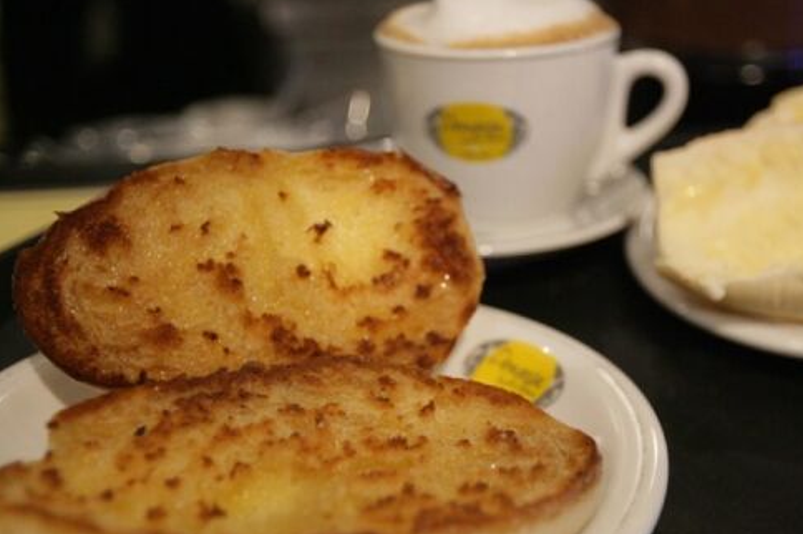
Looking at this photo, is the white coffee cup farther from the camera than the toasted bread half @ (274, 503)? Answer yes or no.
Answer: Yes
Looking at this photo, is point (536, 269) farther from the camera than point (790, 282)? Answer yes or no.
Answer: Yes
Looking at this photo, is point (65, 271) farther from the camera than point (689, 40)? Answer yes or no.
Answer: No
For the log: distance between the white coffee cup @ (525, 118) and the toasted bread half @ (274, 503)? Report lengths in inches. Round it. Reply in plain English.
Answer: About 9 inches.
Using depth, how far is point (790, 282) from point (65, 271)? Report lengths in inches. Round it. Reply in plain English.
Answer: Straight line: 8 inches.
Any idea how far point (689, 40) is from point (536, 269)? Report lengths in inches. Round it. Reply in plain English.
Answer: Just about 8 inches.
